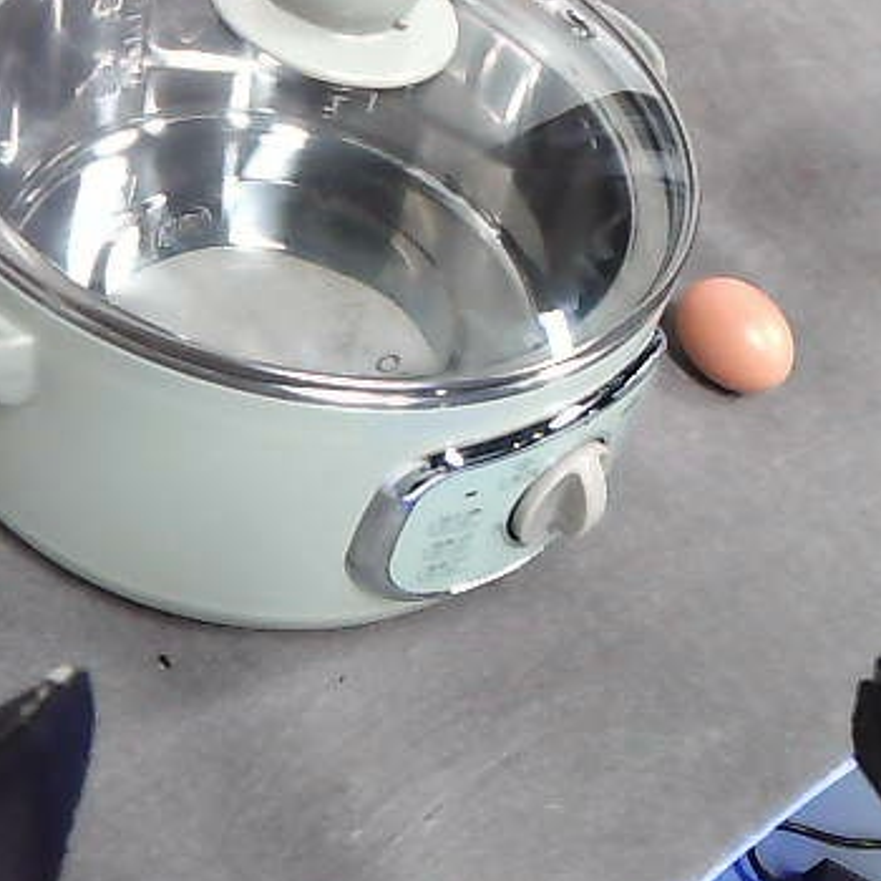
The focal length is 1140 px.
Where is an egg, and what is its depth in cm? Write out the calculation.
Location: (736, 331)
Edge pixels: (694, 376), (772, 298)
Apparent size = sqrt((772 - 694)^2 + (376 - 298)^2) = 110 px
Real size: about 4.9 cm
Depth = focal length * real size / apparent size = 1140 * 4.9 / 110 = 50.8 cm
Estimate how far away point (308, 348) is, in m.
0.445
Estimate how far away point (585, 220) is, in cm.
40.4
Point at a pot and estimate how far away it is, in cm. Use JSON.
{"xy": [164, 459], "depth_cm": 29.6}
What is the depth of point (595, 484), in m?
0.337
